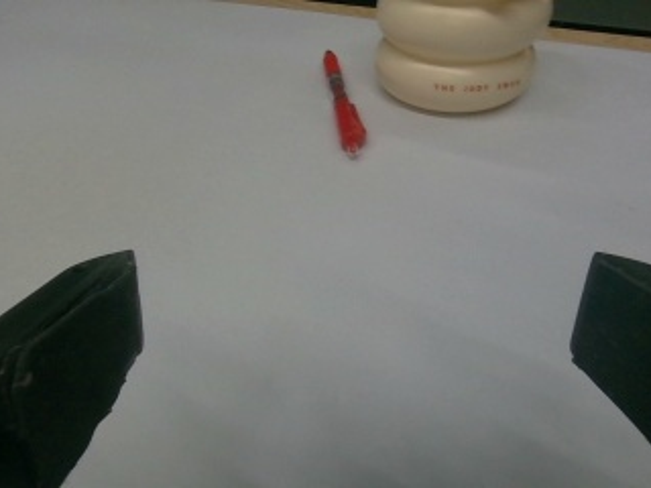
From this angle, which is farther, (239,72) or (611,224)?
(239,72)

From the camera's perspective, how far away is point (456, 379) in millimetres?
152

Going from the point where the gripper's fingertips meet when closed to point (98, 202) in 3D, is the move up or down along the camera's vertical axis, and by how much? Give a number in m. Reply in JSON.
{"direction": "up", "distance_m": 0.028}

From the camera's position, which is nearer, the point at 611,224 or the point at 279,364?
the point at 279,364

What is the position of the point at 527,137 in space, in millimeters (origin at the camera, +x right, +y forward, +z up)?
(119, 263, 63)

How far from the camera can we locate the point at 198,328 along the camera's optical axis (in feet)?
0.56

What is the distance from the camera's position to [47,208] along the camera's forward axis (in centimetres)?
22.5

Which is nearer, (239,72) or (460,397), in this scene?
(460,397)

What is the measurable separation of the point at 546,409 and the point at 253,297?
11.1cm

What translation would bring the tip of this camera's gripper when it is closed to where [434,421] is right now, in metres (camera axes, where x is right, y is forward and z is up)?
(0.030, 0.029, -0.050)

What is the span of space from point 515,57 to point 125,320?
0.26 m

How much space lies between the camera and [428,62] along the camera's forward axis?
26.1cm

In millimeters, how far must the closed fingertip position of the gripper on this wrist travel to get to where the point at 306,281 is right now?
74

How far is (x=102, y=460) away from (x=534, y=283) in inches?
6.65

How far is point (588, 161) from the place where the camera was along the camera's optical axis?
24.3 cm

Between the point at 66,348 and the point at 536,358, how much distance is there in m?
0.15

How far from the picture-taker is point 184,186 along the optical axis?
23.6 centimetres

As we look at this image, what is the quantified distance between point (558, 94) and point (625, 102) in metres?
0.04

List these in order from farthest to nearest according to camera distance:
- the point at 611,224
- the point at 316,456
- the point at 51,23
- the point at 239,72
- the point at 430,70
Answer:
the point at 51,23
the point at 239,72
the point at 430,70
the point at 611,224
the point at 316,456

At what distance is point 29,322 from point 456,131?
254 mm

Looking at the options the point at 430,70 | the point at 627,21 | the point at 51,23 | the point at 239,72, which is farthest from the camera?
the point at 627,21

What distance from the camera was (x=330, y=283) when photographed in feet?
0.60

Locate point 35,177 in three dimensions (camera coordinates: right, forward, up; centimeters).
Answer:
(-16.6, 24.6, 3.8)

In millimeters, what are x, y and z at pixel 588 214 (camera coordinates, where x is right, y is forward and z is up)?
(124, 211, 14)

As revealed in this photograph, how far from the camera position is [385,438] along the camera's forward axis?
13.8 centimetres

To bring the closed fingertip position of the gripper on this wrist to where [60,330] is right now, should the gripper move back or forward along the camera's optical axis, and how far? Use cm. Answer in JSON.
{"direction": "back", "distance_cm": 5.2}

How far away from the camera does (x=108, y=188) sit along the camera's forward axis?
237mm
